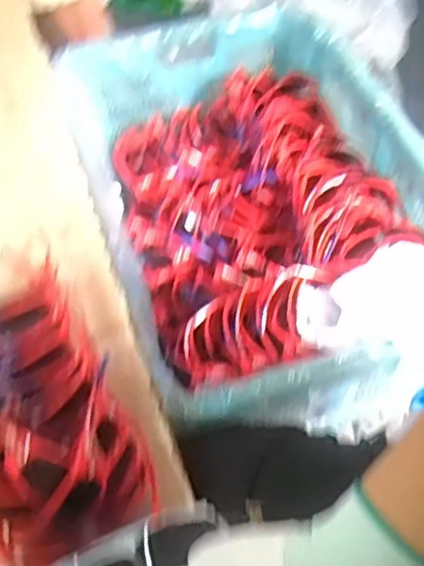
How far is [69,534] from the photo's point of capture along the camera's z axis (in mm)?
482

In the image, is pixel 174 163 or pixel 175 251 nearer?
pixel 175 251

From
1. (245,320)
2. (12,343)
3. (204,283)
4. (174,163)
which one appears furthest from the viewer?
(174,163)

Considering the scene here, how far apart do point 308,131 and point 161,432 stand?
60.0cm

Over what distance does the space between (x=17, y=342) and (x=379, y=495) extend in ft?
1.222

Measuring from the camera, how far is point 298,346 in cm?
70.3

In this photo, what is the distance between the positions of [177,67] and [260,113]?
0.160 meters

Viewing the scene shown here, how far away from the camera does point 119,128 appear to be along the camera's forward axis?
1.074 meters

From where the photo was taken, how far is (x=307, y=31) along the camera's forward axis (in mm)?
1018

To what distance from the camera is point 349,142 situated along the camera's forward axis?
3.134 ft

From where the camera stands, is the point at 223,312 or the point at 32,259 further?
the point at 223,312

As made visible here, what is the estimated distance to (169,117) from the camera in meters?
1.070

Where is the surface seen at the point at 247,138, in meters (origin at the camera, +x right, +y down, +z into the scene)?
(0.065, -0.251, 1.037)

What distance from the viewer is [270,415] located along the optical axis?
24.59 inches

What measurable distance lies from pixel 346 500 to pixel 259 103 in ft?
2.741

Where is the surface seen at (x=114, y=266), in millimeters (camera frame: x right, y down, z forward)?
(-107, -17, 687)

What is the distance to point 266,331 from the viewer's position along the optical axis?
0.736 metres

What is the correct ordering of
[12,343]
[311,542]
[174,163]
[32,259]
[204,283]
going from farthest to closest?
[174,163]
[204,283]
[32,259]
[12,343]
[311,542]

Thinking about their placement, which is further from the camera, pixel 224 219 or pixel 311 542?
pixel 224 219

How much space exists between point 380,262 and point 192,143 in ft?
1.557

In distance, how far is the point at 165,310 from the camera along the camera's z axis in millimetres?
903

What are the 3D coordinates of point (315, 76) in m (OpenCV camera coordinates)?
(0.178, -0.350, 1.005)

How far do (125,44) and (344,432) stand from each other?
718 millimetres
